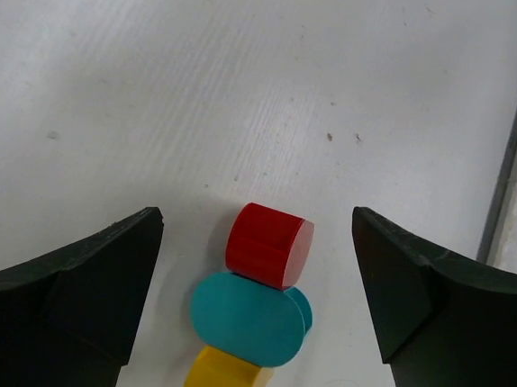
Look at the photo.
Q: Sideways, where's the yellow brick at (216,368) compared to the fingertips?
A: Left by 2.0 centimeters
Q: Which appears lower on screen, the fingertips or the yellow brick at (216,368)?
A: The yellow brick at (216,368)
